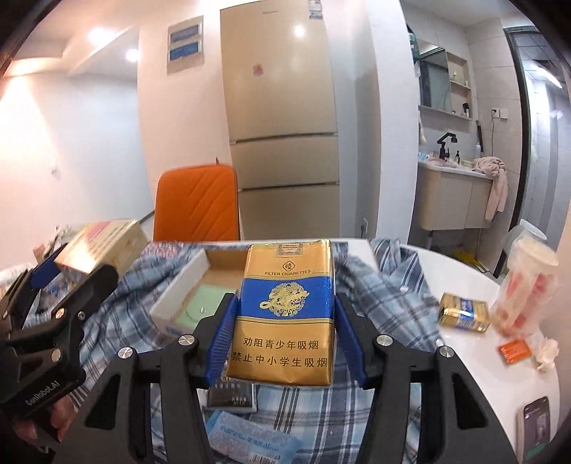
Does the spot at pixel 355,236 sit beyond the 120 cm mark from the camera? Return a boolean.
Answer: true
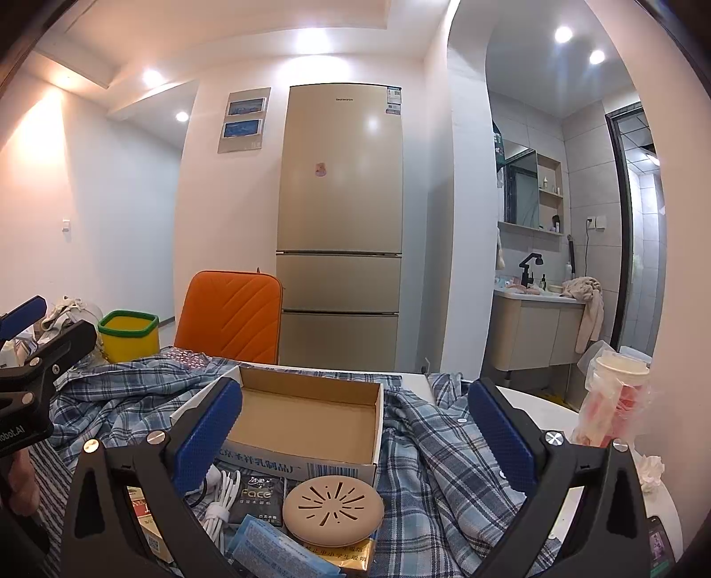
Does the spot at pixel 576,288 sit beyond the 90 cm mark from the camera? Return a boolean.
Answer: true
